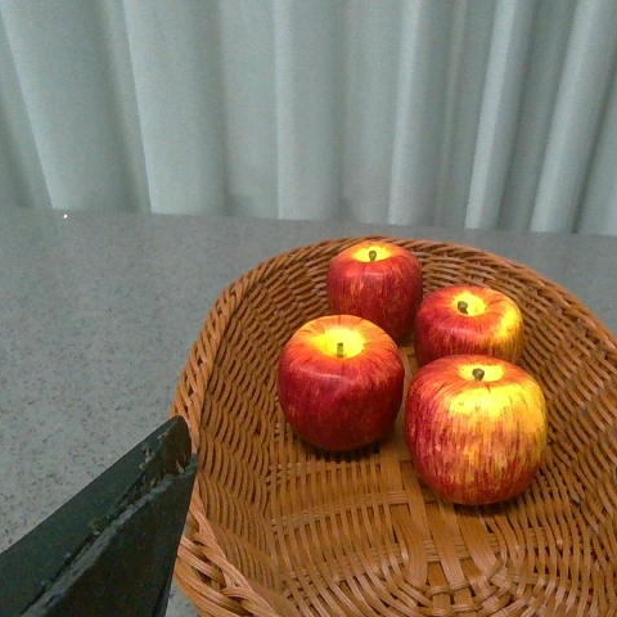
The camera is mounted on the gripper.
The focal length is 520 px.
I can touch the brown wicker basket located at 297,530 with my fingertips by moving 3 centimeters left, 14 centimeters down and 8 centimeters forward.
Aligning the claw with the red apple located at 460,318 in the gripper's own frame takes 6 centimeters right and 8 centimeters down.
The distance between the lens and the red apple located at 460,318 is 31 centimeters.
